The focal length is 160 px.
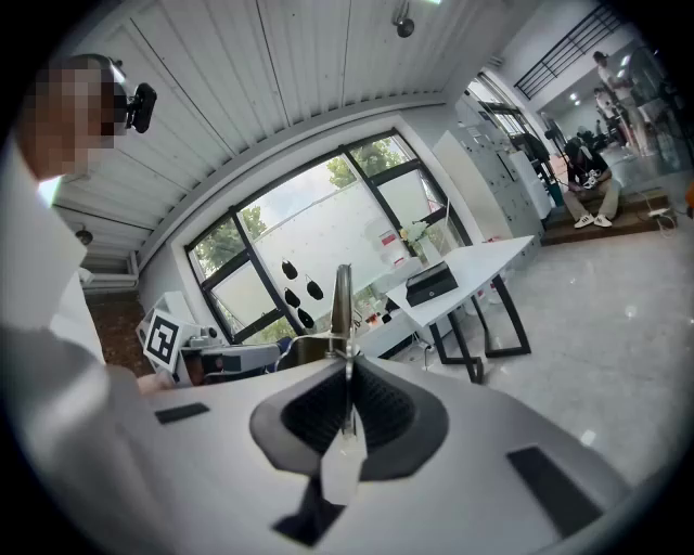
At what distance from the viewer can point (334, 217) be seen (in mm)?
2004

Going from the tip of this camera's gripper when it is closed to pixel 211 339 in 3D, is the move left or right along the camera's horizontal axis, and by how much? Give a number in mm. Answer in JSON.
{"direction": "left", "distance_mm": 221}

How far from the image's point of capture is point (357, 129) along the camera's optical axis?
1776mm

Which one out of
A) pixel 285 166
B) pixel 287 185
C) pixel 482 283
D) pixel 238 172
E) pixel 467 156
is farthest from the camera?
pixel 287 185

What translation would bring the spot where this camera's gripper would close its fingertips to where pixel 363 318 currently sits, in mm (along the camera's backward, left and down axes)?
(-1722, -144, 440)

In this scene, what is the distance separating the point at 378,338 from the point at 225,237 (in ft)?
7.738

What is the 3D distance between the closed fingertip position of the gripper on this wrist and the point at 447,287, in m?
0.692

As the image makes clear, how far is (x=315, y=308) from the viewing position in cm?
198.0

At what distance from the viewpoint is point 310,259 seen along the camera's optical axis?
197.4 cm

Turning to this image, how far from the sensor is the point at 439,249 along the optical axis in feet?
7.730

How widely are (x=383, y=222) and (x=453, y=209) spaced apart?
1.414 m

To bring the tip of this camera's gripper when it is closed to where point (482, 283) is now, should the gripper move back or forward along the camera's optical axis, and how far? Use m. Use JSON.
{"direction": "forward", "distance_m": 0.425}

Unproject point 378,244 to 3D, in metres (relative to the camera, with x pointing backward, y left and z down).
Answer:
(-1.455, -0.246, -0.280)

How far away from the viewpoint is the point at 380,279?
2.079m

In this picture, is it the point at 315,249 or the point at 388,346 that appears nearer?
the point at 388,346

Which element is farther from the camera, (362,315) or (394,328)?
(362,315)

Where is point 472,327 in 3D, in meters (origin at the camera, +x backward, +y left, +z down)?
(-1.300, -1.138, 0.500)

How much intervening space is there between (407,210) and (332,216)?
3.537ft

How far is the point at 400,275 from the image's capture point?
55.07 inches

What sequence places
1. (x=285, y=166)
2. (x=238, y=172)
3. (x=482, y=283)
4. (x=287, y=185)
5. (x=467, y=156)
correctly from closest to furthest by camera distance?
(x=482, y=283), (x=467, y=156), (x=238, y=172), (x=285, y=166), (x=287, y=185)

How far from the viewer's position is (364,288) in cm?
206.9

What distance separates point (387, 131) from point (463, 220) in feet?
5.998

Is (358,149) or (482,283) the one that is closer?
(482,283)

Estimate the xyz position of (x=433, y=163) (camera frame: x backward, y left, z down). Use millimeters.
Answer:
(-1877, -1134, -1566)

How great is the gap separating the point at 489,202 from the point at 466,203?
34.5 centimetres

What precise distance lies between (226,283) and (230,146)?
5.582ft

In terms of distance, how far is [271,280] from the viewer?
6.160 feet
